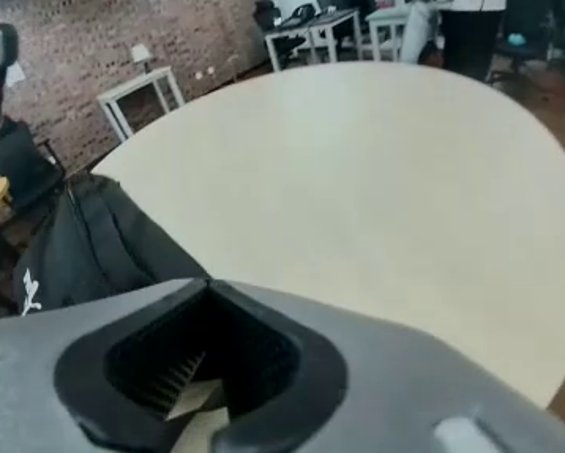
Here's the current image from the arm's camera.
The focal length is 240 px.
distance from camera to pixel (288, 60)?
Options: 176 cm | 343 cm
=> 343 cm
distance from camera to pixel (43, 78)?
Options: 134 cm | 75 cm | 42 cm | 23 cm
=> 134 cm
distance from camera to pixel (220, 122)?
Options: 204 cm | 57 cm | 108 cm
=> 57 cm
